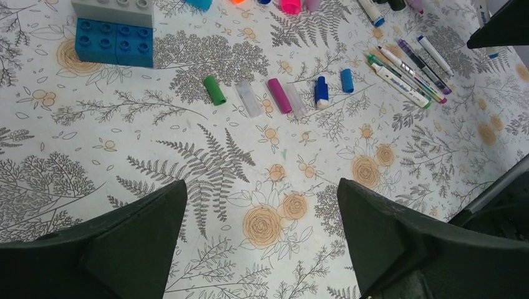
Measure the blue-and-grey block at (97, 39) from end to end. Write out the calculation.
Actual span ~ 3.7 cm
Opposite edges: (95, 61), (99, 21)
Span in the image = sqrt((99 - 95)**2 + (61 - 21)**2) = 40 px
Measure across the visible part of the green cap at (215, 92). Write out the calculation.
Actual span ~ 3.4 cm
Opposite edges: (207, 76), (221, 104)
Span in the image = sqrt((221 - 207)**2 + (104 - 76)**2) = 31 px
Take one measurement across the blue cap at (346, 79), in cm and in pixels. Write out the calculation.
Actual span ~ 3.3 cm
Opposite edges: (345, 69), (349, 93)
Span in the image = sqrt((349 - 345)**2 + (93 - 69)**2) = 24 px
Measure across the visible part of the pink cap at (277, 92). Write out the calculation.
Actual span ~ 4.2 cm
Opposite edges: (271, 79), (287, 112)
Span in the image = sqrt((287 - 271)**2 + (112 - 79)**2) = 37 px
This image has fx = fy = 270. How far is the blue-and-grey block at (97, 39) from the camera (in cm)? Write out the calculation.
Distance = focal length * actual span / span in the image = 270 * 3.7 / 40 = 25.0 cm
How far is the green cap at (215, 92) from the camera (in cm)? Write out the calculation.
Distance = focal length * actual span / span in the image = 270 * 3.4 / 31 = 29.6 cm
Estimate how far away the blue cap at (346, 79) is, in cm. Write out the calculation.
Distance = focal length * actual span / span in the image = 270 * 3.3 / 24 = 37.1 cm
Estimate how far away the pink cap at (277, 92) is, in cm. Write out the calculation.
Distance = focal length * actual span / span in the image = 270 * 4.2 / 37 = 30.6 cm
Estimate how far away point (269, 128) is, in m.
0.297
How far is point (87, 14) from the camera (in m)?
0.237
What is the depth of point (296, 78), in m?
0.329
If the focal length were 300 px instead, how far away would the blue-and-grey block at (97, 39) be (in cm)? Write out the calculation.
Distance = focal length * actual span / span in the image = 300 * 3.7 / 40 = 27.8 cm
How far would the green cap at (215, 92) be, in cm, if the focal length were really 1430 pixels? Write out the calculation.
Distance = focal length * actual span / span in the image = 1430 * 3.4 / 31 = 156.8 cm
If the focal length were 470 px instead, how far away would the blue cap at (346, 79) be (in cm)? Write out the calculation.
Distance = focal length * actual span / span in the image = 470 * 3.3 / 24 = 64.6 cm
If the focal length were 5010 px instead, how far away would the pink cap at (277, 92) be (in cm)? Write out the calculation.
Distance = focal length * actual span / span in the image = 5010 * 4.2 / 37 = 568.7 cm
